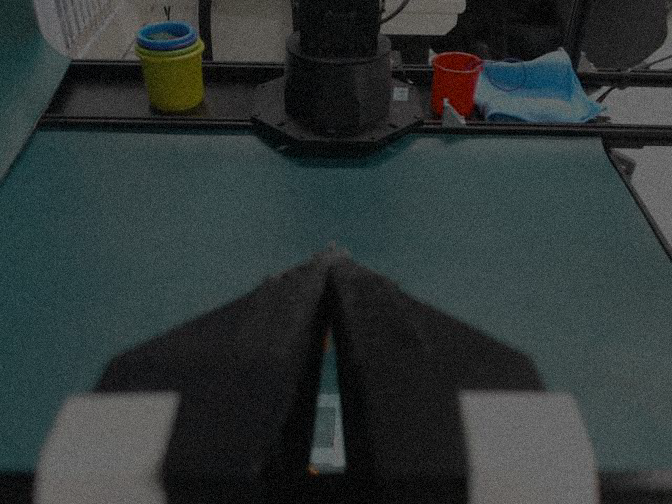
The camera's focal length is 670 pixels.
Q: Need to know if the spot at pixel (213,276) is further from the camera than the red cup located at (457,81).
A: no
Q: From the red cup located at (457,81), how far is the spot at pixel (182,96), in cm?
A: 25.9 cm
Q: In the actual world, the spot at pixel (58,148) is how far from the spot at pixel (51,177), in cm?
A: 5.0 cm
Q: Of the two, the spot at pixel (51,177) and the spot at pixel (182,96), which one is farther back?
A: the spot at pixel (182,96)
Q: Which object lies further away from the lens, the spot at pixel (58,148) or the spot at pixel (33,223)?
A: the spot at pixel (58,148)
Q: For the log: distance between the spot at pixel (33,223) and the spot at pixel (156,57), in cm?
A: 20.4 cm
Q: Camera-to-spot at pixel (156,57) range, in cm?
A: 60.8 cm
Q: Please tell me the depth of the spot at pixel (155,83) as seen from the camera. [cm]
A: 62.7 cm
